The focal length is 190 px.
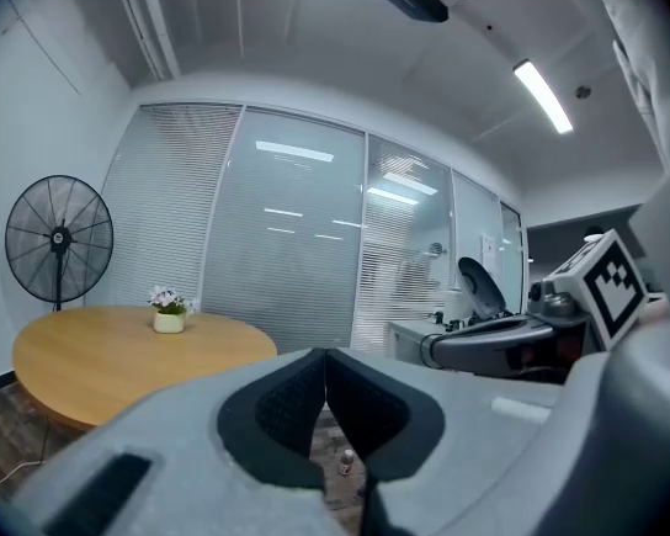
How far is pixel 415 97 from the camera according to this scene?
167.7 centimetres

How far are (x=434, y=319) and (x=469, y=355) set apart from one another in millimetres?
1499

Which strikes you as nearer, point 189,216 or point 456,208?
point 189,216

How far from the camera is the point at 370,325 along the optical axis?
141.6 cm

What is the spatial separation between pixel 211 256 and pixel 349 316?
1053 mm

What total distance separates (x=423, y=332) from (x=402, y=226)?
0.876m

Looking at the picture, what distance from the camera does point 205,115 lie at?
3.355 feet

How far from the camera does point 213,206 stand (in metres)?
1.070

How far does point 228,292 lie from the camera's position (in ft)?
3.626

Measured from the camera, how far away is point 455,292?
1.246 metres

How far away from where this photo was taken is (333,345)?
1324 millimetres

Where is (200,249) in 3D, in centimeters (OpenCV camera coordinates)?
(-88.7, -11.5, 104.7)

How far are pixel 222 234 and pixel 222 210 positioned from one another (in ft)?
0.567

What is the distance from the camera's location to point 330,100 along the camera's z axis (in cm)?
135.7

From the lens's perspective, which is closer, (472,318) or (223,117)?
(472,318)

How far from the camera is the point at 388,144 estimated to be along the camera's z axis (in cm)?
153.4

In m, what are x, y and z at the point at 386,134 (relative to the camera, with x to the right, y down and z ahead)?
(0.509, -1.273, 1.520)

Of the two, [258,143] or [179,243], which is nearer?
[179,243]

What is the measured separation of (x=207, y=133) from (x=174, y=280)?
44.57 inches

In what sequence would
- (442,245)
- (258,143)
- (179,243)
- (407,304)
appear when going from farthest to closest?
(442,245), (407,304), (258,143), (179,243)

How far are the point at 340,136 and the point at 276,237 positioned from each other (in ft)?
3.426

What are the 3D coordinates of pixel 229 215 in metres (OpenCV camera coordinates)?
(-0.708, -0.355, 1.110)

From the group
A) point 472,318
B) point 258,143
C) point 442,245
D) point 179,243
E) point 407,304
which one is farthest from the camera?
point 442,245
